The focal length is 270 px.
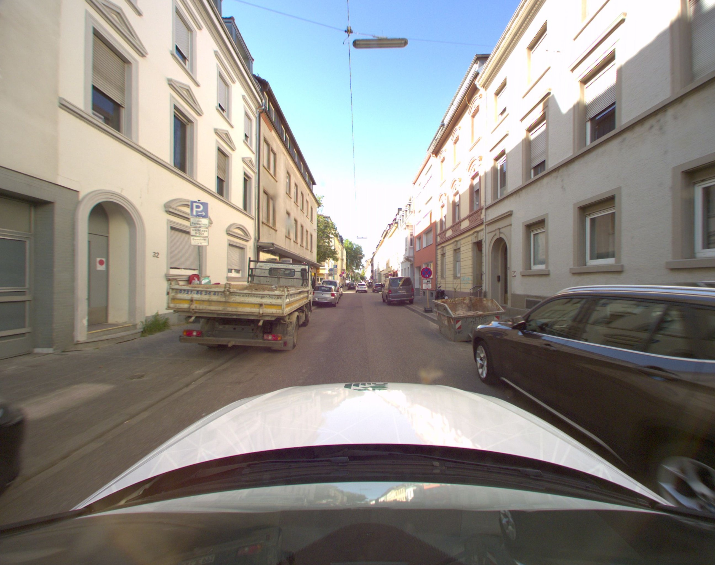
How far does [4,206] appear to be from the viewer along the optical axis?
5040 millimetres

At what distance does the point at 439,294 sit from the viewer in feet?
57.5

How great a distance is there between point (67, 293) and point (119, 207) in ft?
8.20

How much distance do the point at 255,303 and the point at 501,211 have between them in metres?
10.7

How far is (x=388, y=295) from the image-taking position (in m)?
18.7

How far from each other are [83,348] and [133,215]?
338cm

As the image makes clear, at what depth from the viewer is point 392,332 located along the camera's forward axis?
27.7 ft

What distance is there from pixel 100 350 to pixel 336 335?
5309 millimetres

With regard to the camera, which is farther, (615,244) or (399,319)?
(399,319)

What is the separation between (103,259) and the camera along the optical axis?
7015mm

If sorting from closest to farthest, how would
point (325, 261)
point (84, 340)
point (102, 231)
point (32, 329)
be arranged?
point (32, 329) < point (84, 340) < point (102, 231) < point (325, 261)

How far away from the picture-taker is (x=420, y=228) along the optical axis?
25.7 meters

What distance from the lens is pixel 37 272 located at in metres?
5.22

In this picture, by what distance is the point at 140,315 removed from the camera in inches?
285

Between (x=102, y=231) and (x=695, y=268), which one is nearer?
(x=695, y=268)

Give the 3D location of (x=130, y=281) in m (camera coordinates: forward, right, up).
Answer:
(7.15, -6.19, -0.02)

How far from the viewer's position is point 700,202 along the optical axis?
5083mm

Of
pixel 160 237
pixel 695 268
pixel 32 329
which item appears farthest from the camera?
pixel 160 237

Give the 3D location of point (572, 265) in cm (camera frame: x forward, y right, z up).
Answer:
(754, 592, 44)

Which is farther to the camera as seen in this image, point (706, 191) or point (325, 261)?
point (325, 261)

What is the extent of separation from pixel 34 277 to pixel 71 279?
0.48 metres

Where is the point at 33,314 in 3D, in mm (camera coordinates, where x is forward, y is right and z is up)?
(5179, -6372, -633)

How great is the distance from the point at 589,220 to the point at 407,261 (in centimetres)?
2624
